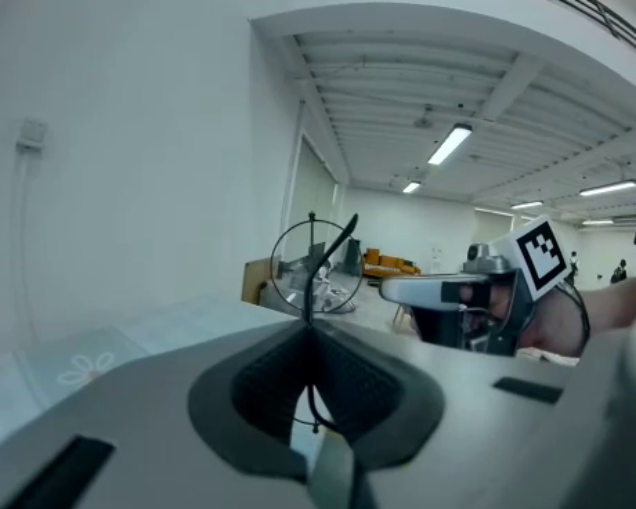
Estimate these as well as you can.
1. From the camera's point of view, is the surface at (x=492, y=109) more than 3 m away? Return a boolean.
False
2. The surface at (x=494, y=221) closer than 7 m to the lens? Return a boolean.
True
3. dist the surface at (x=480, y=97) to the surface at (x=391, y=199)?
3.54 m or so.
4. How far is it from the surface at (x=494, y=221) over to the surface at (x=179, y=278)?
Somewhere around 6.65 m.
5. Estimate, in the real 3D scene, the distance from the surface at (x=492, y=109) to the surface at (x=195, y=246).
Roughly 2.72 m in a straight line.
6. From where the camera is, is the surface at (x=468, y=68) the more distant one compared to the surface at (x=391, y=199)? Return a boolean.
False
